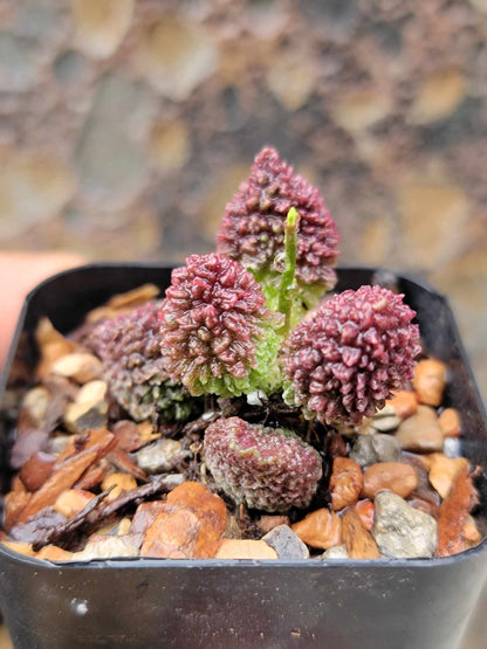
**Report the depth value at the bark piece at (455, 516). [cm]**
13.1 centimetres

**Next, the distance between the succulent plant at (268, 222) and the bark piece at (455, 516). [cm]**
4.6 centimetres

**What's the distance to the brown pebble at (187, 524) from the camera position? [cm]**
12.7 centimetres

**Please report the distance between the lens and the green stem at (288, 268). [cm]**
13.5 centimetres

